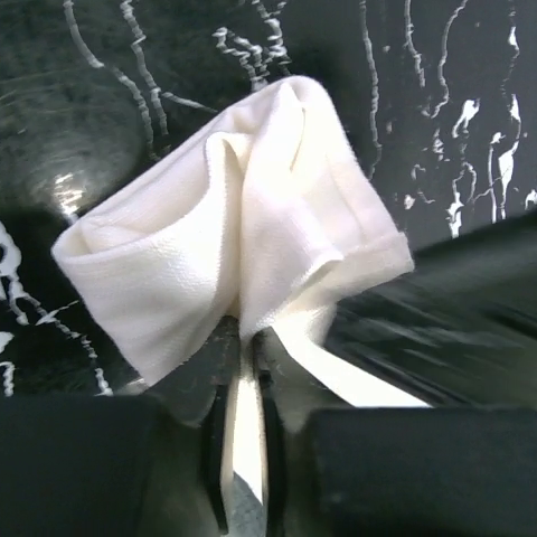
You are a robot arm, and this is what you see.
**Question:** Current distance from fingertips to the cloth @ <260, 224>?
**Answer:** Distance is 4.6 centimetres.

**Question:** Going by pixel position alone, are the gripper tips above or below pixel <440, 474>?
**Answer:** The gripper tips appear above pixel <440, 474> in the camera image.

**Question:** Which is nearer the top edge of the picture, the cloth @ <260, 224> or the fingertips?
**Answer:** The cloth @ <260, 224> is closer to the top edge than the fingertips.

